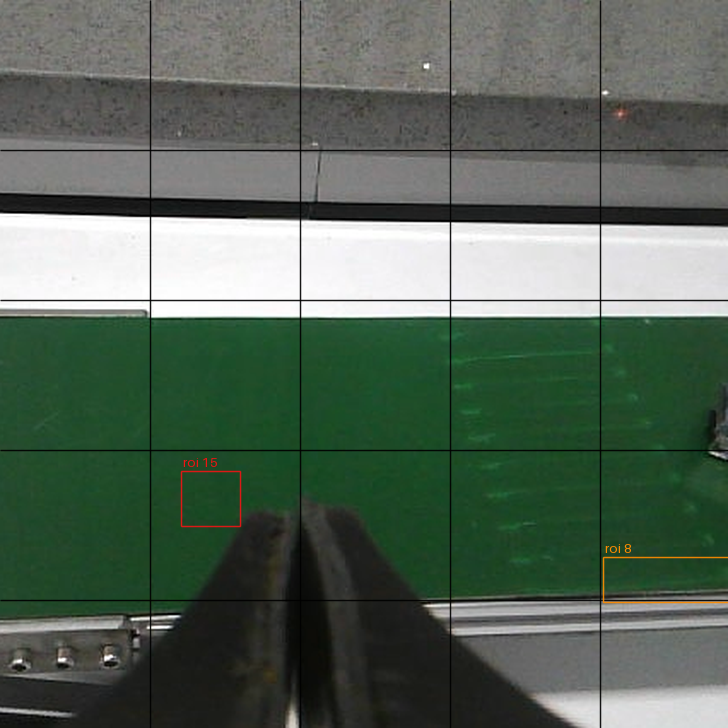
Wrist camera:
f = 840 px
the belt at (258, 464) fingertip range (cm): 21.5
